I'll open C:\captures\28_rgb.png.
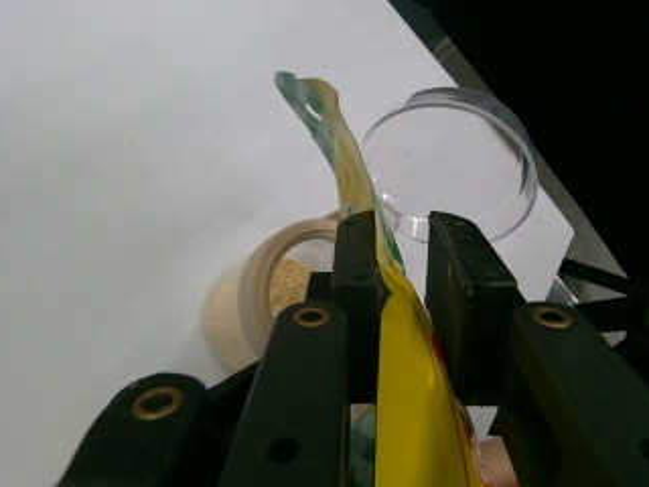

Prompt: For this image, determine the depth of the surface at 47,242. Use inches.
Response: The distance between the lens and the surface at 47,242 is 9.7 inches.

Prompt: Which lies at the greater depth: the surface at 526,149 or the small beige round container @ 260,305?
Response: Checking the surface at 526,149 against the small beige round container @ 260,305, the farther from the camera turns out to be the small beige round container @ 260,305.

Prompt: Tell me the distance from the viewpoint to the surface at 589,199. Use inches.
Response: From the lens, the surface at 589,199 is about 46.5 inches away.

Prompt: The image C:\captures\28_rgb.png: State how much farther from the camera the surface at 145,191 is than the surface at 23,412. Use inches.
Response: The difference in camera distance, the surface at 145,191 minus the surface at 23,412, is 2.0 inches.

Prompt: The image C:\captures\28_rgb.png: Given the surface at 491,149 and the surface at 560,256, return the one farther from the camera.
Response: Of the surface at 491,149 and the surface at 560,256, the one with the larger depth is the surface at 560,256.

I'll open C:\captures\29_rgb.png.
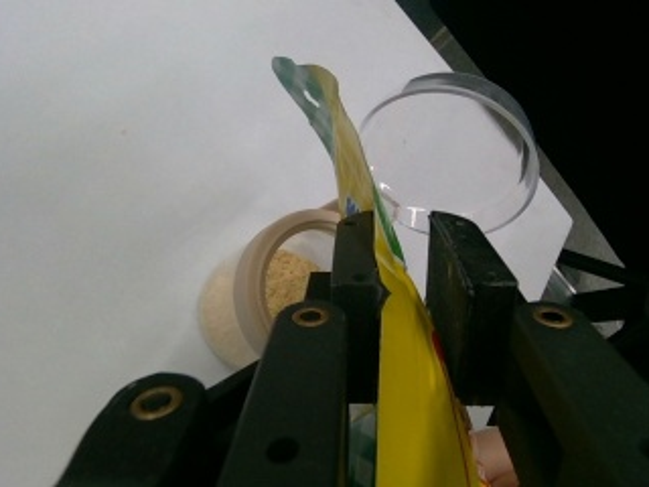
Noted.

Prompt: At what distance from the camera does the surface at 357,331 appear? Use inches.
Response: Relative to the camera, the surface at 357,331 sits at a depth of 3.2 inches.

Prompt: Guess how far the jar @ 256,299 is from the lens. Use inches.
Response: The camera's distance to the jar @ 256,299 comes out to 7.6 inches.

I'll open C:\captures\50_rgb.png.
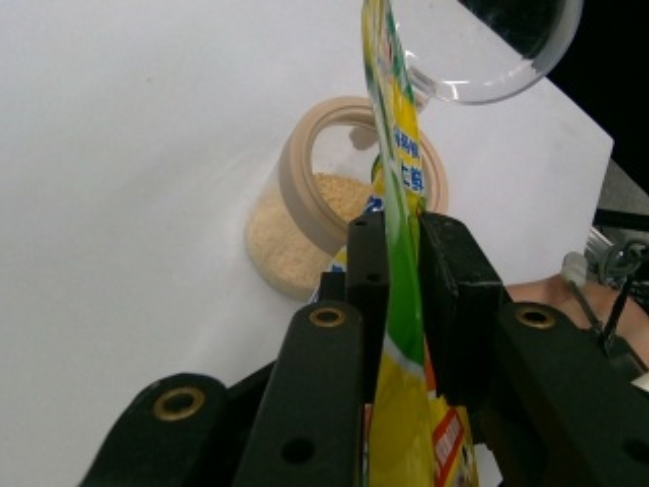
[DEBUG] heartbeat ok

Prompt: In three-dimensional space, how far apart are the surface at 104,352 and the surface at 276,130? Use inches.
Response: The Euclidean distance from the surface at 104,352 to the surface at 276,130 measures 6.5 inches.

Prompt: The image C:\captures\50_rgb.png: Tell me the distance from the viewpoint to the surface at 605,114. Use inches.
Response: From where the picture was taken, the surface at 605,114 is about 42.0 inches away.

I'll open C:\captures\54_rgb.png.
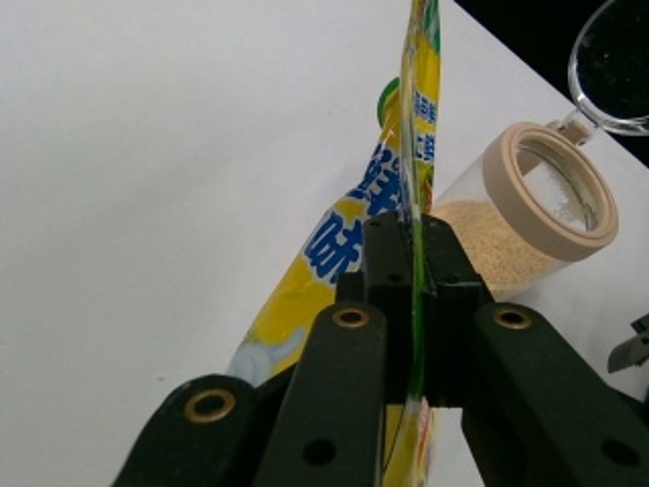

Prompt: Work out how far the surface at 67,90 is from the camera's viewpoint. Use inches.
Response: The photo places the surface at 67,90 at a depth of 9.8 inches.

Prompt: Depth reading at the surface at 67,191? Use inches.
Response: The camera sees the surface at 67,191 at a depth of 8.7 inches.

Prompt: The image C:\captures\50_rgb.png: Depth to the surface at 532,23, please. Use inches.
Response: The range from the camera to the surface at 532,23 is 6.9 inches.

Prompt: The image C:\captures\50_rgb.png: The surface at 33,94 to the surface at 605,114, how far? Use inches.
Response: The surface at 33,94 and the surface at 605,114 are 48.2 inches apart.

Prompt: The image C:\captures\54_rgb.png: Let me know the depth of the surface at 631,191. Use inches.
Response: From where the picture was taken, the surface at 631,191 is about 16.8 inches away.

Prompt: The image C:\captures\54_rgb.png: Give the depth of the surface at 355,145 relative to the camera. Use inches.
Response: Measured from the camera, the surface at 355,145 is 12.2 inches away.

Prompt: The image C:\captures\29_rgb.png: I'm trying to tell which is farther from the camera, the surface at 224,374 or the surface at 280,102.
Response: Of the pair the surface at 224,374 and the surface at 280,102, the one farther out is the surface at 280,102.

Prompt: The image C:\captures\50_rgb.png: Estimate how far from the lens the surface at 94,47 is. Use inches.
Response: By my estimate, the surface at 94,47 is 10.6 inches from the camera.

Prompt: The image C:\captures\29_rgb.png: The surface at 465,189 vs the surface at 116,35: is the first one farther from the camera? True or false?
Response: False

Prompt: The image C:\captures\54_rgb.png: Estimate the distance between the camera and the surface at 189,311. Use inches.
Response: The surface at 189,311 has a depth from the camera of 8.4 inches.

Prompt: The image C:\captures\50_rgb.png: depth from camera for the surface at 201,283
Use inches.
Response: The surface at 201,283 is at a depth of 9.7 inches.

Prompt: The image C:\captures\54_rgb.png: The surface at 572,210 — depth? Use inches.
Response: The surface at 572,210 has a depth from the camera of 9.6 inches.

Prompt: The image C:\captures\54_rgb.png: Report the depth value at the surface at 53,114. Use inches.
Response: The depth of the surface at 53,114 is 9.4 inches.

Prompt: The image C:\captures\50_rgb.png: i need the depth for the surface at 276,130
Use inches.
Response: From where the picture was taken, the surface at 276,130 is about 11.6 inches away.

